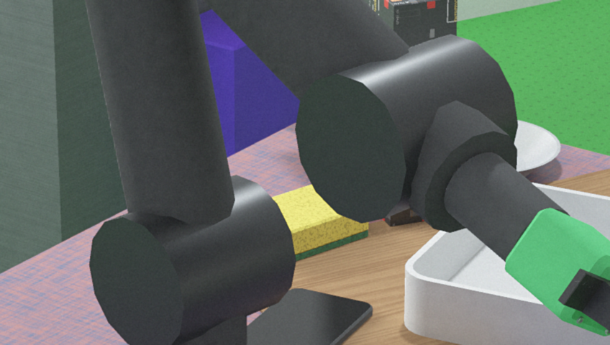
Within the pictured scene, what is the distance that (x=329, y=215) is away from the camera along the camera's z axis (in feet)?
7.176

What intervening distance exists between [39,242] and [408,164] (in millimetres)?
2303

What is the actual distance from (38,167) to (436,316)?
6.165ft

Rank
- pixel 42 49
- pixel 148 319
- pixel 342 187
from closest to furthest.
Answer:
pixel 342 187, pixel 148 319, pixel 42 49

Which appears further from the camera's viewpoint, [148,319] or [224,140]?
[224,140]

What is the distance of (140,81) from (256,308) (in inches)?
7.68

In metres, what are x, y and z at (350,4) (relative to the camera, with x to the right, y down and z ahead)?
(0.030, -0.112, 1.695)

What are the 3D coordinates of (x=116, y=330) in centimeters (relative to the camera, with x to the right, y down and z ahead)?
(-13.6, 11.4, 183.2)

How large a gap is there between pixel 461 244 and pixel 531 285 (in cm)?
57.5

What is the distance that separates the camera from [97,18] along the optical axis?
177.6 centimetres

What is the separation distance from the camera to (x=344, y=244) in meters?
2.202

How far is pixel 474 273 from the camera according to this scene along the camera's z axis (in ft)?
7.031

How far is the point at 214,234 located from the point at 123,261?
0.068 m

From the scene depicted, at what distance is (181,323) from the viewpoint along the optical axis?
1.775 metres

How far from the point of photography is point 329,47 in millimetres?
1678

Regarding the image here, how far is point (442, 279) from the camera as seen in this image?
2117 millimetres

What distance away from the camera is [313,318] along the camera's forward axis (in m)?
2.050

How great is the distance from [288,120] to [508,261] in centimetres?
243.4

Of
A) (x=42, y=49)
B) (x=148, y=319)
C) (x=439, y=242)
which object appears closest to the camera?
(x=148, y=319)

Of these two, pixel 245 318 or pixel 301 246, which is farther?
pixel 301 246

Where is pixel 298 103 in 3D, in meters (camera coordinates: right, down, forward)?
(-0.011, -0.109, 4.021)

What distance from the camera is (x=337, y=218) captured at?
218.6 cm
